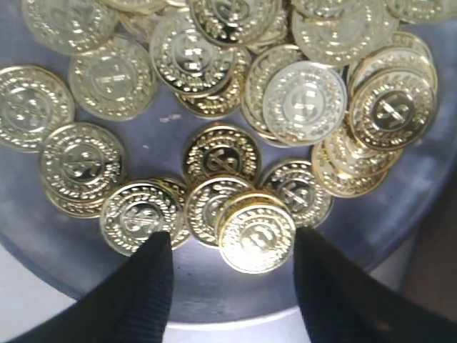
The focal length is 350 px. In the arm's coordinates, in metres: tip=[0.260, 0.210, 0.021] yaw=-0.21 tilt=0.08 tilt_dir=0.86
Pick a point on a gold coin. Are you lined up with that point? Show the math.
Gold coin: at (341, 185)
Spot straight below the gripper: (227, 217)
Error right in the picture ≈ 0.048 m
Error up in the picture ≈ 0.013 m
Picture right, in the arm's axes = (cos(yaw), sin(yaw)) = (cos(-0.21), sin(-0.21)) = (0.978, -0.208)
Picture up, in the arm's axes = (-sin(yaw), cos(yaw)) = (0.208, 0.978)
Move = error right · picture right + error up · picture up = 0.048 · (0.978, -0.208) + 0.013 · (0.208, 0.978) = (0.050, 0.003) m
New position = tip + move = (0.260, 0.210) + (0.050, 0.003) = (0.310, 0.213) m
Length of the move = √(0.050² + 0.003²) = 0.050 m
Lined up (within 0.02 m)? 0.050 ≥ 0.02, so no
